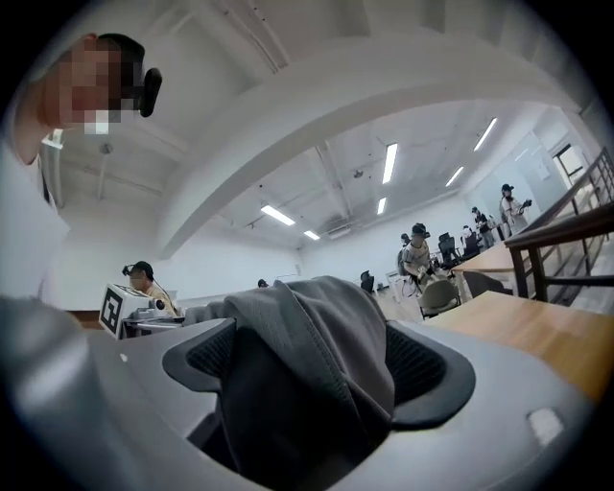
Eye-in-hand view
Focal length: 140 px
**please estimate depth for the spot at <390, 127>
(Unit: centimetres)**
233.2cm

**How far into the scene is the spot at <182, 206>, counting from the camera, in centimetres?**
141.2cm

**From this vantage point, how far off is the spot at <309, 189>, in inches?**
143.7in

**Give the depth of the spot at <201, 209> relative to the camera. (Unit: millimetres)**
1284mm

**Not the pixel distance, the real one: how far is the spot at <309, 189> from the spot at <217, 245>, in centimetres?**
274.3cm

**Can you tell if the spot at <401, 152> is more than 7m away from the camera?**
no

